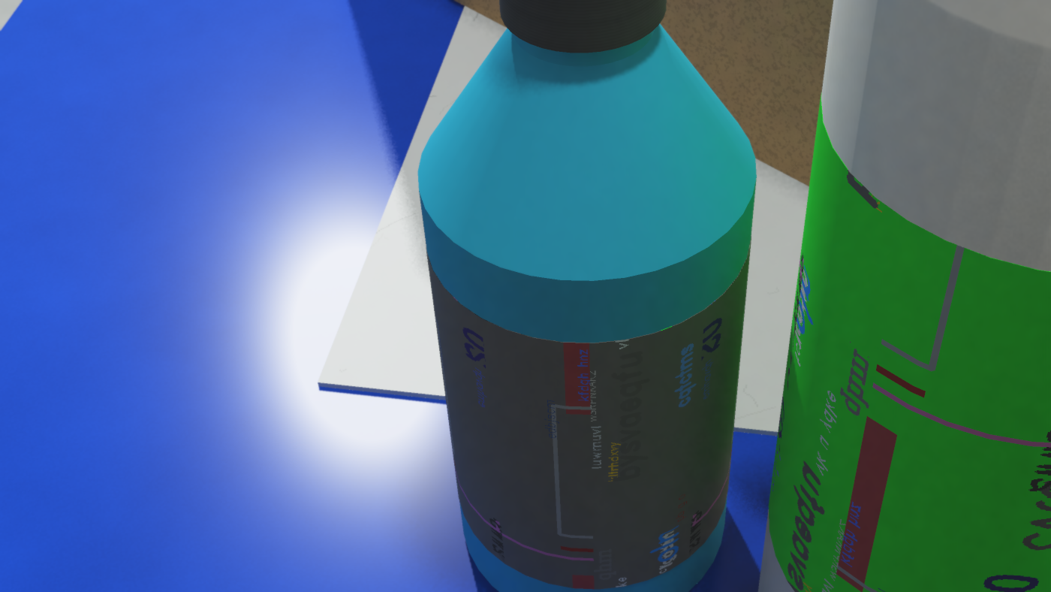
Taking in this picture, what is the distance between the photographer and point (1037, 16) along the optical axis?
169 mm

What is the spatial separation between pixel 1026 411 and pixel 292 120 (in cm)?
32.1

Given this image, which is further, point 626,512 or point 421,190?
point 626,512

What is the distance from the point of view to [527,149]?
0.244 meters

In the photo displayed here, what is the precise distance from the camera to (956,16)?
176 mm

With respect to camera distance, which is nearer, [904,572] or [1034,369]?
[1034,369]

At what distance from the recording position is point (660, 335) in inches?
10.22

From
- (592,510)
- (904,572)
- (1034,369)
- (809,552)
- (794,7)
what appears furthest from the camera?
(794,7)

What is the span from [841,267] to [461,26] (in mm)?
317

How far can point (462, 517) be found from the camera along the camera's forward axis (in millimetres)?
339

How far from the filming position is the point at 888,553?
249 millimetres

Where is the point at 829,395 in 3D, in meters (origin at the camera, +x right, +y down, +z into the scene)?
(0.054, 0.018, 0.240)

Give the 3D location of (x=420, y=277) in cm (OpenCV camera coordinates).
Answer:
(-3.2, -0.6, 41.5)

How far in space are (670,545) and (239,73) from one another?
27.4cm

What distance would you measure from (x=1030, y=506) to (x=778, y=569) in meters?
0.074

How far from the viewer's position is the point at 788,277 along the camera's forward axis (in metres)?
0.407

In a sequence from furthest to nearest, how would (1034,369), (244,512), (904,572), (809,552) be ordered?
(244,512)
(809,552)
(904,572)
(1034,369)

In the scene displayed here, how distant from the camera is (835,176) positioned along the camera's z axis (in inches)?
8.48

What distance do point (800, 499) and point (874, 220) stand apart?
78 millimetres

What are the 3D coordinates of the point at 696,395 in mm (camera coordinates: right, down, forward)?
(35, 20, 279)

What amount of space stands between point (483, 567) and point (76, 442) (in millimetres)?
124

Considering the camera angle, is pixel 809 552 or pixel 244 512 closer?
pixel 809 552

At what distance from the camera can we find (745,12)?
1.368ft
